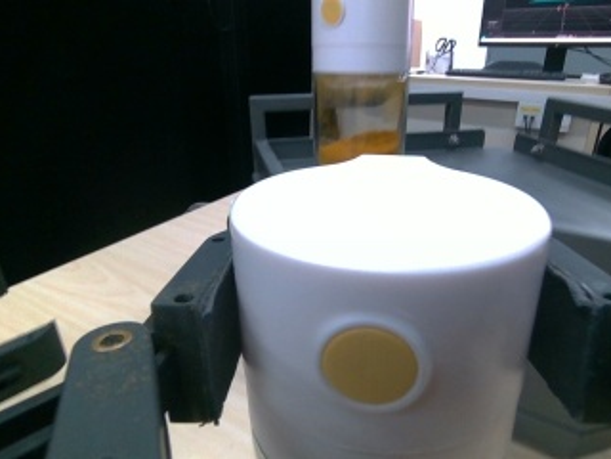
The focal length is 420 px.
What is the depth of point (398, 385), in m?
0.065
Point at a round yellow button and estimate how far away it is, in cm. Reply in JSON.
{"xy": [369, 362], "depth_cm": 6.4}
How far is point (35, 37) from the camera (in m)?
1.097
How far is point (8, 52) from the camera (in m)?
1.058
